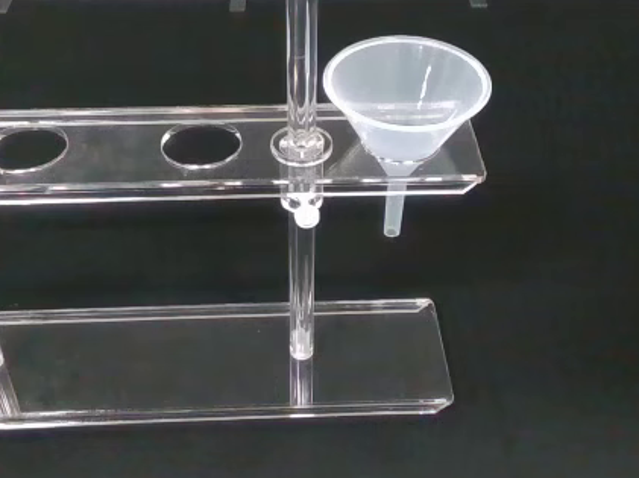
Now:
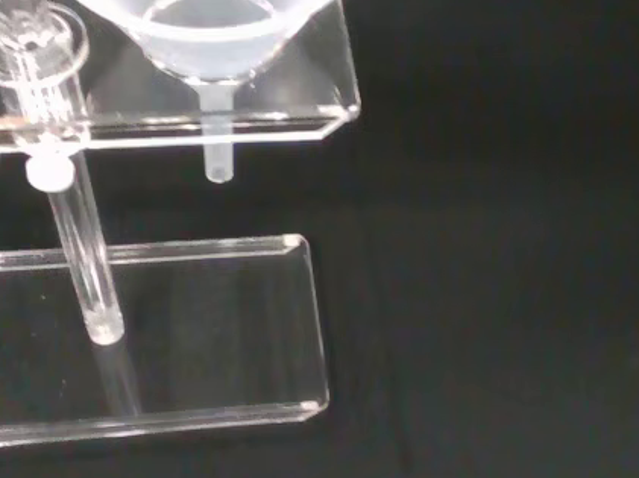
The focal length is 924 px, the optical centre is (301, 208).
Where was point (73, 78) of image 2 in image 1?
[321, 164]
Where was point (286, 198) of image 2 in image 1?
[416, 277]
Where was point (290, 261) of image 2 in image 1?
[421, 316]
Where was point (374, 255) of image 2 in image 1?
[479, 315]
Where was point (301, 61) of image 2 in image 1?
[449, 155]
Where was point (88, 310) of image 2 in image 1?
[296, 330]
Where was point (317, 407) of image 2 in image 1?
[446, 402]
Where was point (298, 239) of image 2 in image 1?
[427, 301]
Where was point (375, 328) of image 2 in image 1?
[482, 360]
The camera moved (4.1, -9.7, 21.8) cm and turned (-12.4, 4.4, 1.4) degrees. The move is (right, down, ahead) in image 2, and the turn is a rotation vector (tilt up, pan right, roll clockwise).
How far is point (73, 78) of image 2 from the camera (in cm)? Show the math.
In image 1: (321, 164)
Lens distortion: small
Corrected for the turn = (321, 164) rotated by (12.4, -4.4, -1.4) degrees = (246, -42)
Shift in x = 246 - 73 = 173 px
Pixels from centre = 246 - 301 = -55 px
Depth = (focal length * move right - pixels from centre * move ahead) / shift = (924 * 4.1 - (-55) * 21.8) / 173 = (3788.4 - (-1199)) / 173 = 4987.4 / 173 = 28.8 cm
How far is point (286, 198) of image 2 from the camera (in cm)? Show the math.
In image 1: (416, 277)
Lens distortion: small
Corrected for the turn = (416, 277) rotated by (12.4, -4.4, -1.4) degrees = (344, 74)
Shift in y = 74 - 198 = -124 px
Pixels from centre = 74 - 208 = -134 px
Depth = (focal length * move down - pixels from centre * move ahead) / shift = (924 * (-9.7) - (-134) * 21.8) / (-124) = (-8962.8 - (-2921.2)) / (-124) = -6041.6 / (-124) = 48.7 cm
